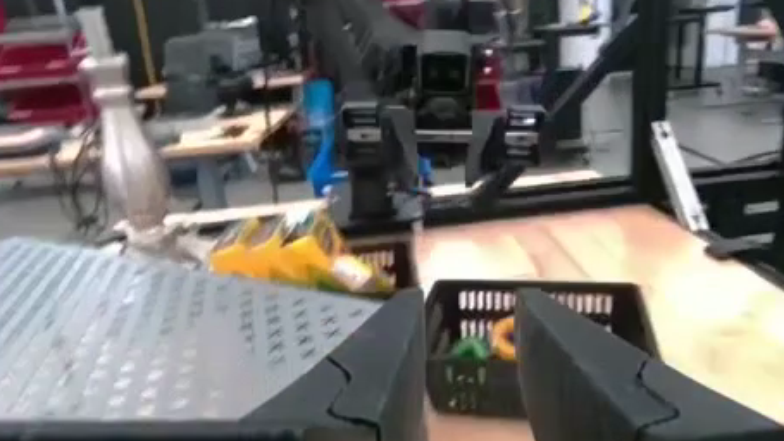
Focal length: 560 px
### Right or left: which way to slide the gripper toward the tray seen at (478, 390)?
right

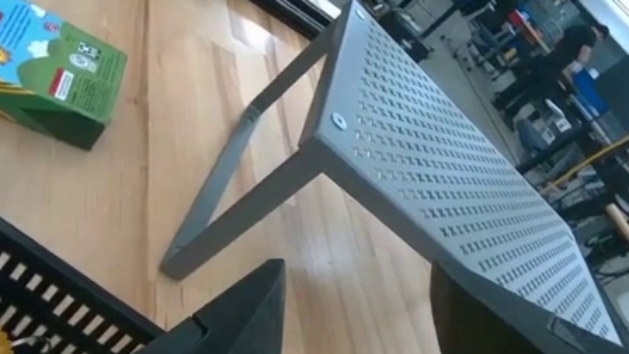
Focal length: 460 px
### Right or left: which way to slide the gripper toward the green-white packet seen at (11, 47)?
left

